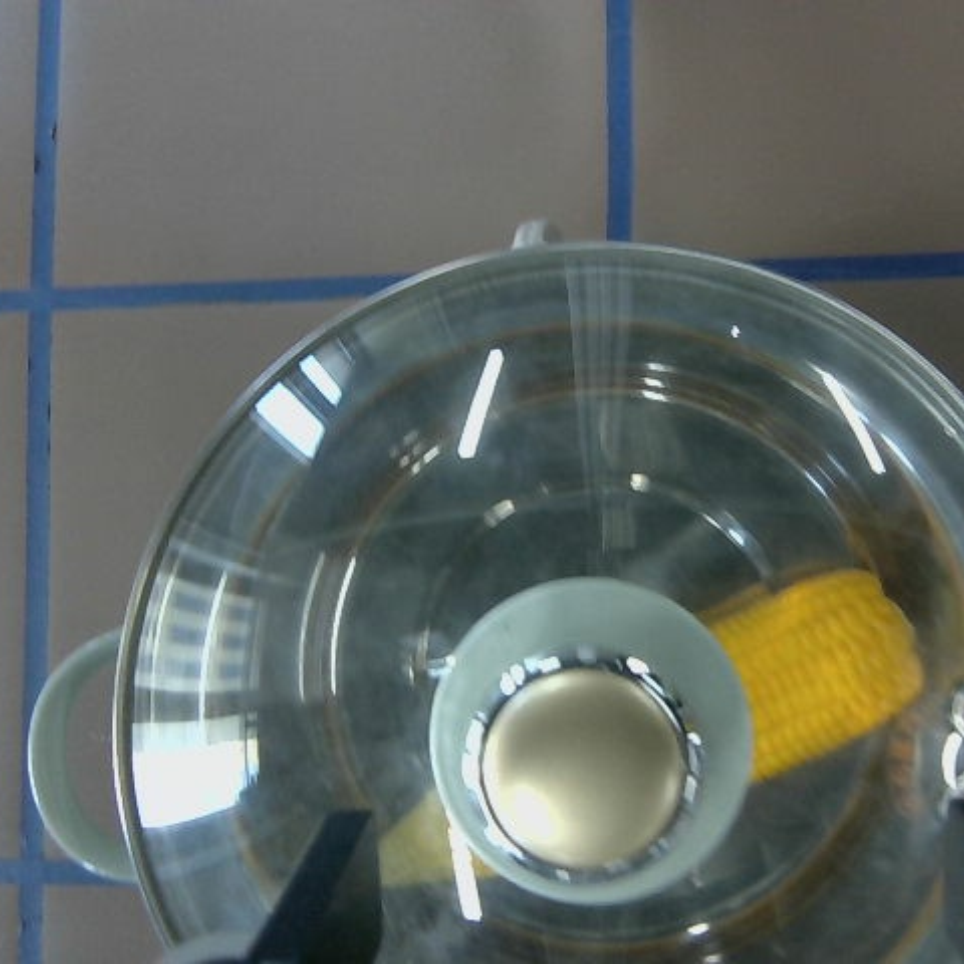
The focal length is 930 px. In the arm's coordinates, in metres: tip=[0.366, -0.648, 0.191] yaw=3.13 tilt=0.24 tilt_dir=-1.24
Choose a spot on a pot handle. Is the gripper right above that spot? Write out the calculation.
Pot handle: at (105, 854)
Spot straight below the gripper: (655, 818)
Error right in the picture: about -0.150 m
Error up in the picture: about -0.027 m
Picture right, in the arm's axes = (cos(yaw), sin(yaw)) = (cos(3.13), sin(3.13)) = (-1.000, 0.012)
Picture up, in the arm's axes = (-sin(yaw), cos(yaw)) = (-0.012, -1.000)
Move = error right * picture right + error up * picture up = -0.150 * (-1.000, 0.012) + (-0.027) * (-0.012, -1.000) = (0.150, 0.025) m
New position = tip + move = (0.366, -0.648) + (0.150, 0.025) = (0.516, -0.623) m
Length of the move = sqrt(0.150^2 + 0.025^2) = 0.152 m
Lined up (within 0.02 m)? 0.152 >= 0.02, so no
